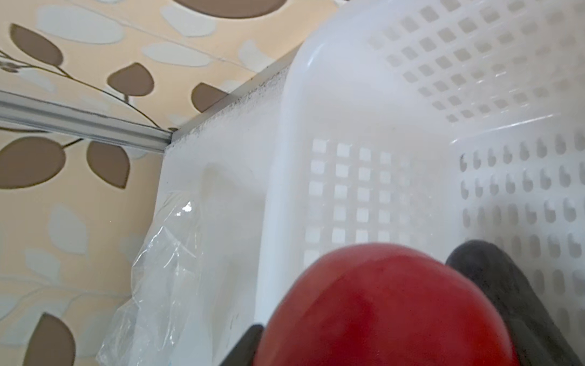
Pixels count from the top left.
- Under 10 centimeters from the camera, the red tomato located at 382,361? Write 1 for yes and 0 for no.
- 1
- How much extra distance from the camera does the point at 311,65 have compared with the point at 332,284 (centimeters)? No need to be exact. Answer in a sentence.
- Depth difference is 11 centimeters.
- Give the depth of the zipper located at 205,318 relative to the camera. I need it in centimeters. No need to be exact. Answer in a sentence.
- I'd need a view that shows the zipper, and this one doesn't.
